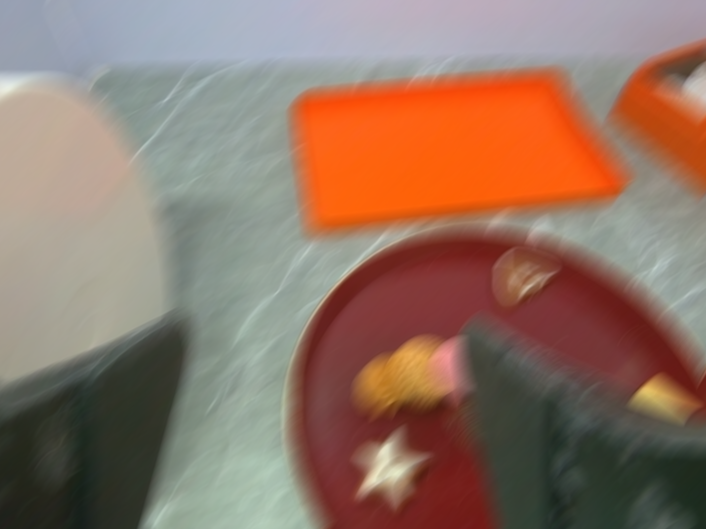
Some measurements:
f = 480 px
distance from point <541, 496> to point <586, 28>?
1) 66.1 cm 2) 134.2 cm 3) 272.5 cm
1
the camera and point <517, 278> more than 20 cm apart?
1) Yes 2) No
1
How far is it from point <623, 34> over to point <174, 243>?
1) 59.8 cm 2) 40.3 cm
1
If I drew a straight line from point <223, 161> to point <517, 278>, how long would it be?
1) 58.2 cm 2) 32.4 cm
2
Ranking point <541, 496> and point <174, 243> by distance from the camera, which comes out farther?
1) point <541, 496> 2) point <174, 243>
2
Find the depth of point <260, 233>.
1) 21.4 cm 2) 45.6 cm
2
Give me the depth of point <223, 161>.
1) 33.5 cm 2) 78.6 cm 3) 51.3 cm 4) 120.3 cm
3
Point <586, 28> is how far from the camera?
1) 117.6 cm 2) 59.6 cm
2
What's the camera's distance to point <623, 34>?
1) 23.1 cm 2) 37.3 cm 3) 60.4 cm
3
